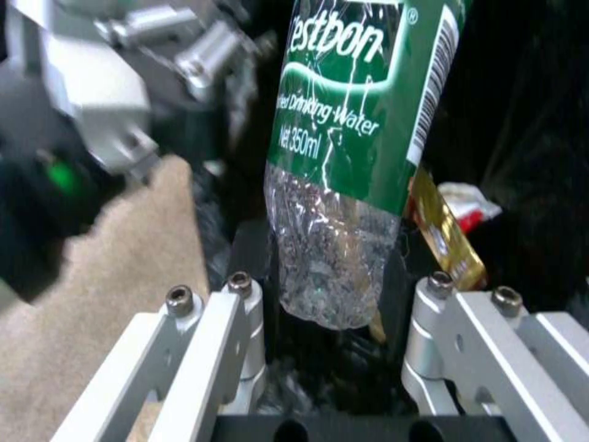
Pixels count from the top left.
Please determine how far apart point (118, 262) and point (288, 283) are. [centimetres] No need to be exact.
Somewhere around 54 centimetres.
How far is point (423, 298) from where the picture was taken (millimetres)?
It's 87 millimetres away.
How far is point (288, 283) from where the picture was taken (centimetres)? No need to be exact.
Around 11 centimetres.
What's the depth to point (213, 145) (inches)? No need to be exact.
Approximately 6 inches.
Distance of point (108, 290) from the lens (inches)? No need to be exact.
Estimated at 21 inches.
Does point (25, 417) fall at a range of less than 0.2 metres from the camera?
no
